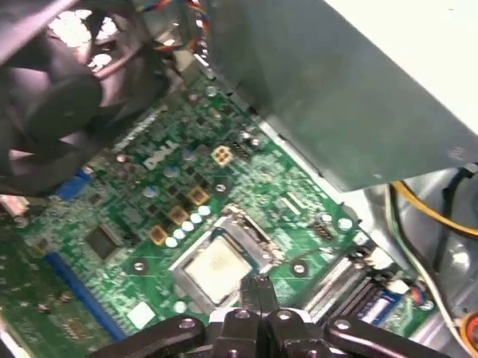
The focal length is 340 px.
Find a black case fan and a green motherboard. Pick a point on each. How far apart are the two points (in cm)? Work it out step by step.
Black case fan: at (64, 67), depth ≈ 13.0 cm
Green motherboard: at (196, 205), depth ≈ 22.6 cm
Difference in the image plane ≈ 7.9 cm
Depth difference = 22.6 - 13.0 = 9.6 cm
Total distance = sqrt(difference in the image plane^2 + depth difference^2) = sqrt(7.9^2 + 9.6^2) = 12.4 cm
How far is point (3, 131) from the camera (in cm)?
13.3
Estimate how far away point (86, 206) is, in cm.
23.0
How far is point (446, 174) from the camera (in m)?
0.243
